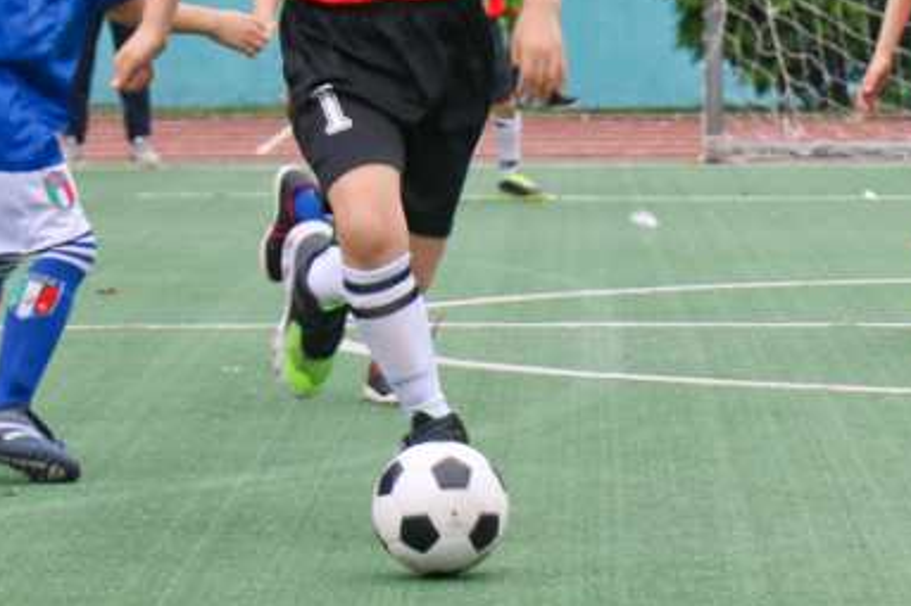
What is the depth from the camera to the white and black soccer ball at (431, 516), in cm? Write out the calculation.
Opposite edges: (369, 508), (509, 508)
Actual span across the line of sight ≈ 27.0 cm
Apparent span = 509 − 369 = 140 px
Focal length ≈ 3110 px
Distance from the camera = focal length × actual span / apparent span = 3110 × 27.0 / 140 = 599.8 cm
